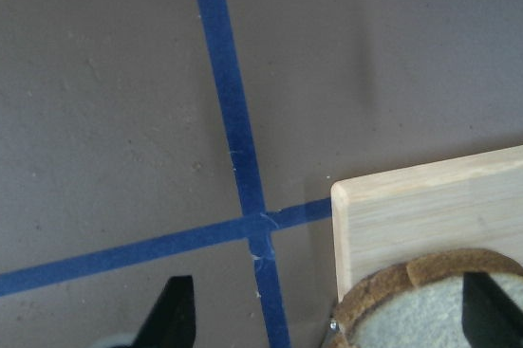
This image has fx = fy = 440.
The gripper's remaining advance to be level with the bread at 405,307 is 18 mm.
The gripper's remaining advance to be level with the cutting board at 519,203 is 35 mm.
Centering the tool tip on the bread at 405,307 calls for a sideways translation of 34 mm right.
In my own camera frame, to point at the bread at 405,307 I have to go down.
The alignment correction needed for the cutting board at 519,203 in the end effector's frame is 87 mm right and 19 mm up.
